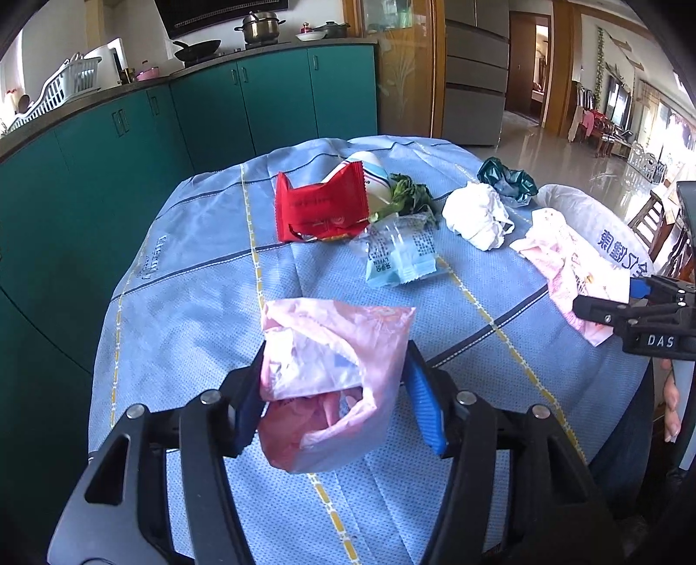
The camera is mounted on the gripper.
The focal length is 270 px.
Query: distance camera the surface at (167,381)
I need it in m.
Result: Roughly 0.16 meters
Query: The surface at (225,91) or the surface at (524,136): which one is farther away from the camera?
Result: The surface at (524,136)
Query: What's the z-distance of the surface at (458,137) from the camera? I need it in m.
Result: Roughly 1.62 meters
